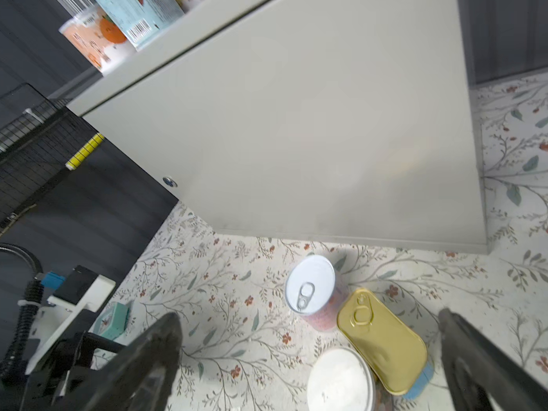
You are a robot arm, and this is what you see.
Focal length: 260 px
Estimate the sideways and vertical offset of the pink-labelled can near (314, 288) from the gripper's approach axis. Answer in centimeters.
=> right by 0.6 centimeters and down by 18.3 centimeters
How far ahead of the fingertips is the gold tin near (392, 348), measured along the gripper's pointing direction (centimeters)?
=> about 10.1 centimeters
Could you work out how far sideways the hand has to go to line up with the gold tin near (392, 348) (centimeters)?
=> right by 8.3 centimeters
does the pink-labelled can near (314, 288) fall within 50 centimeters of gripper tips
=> yes
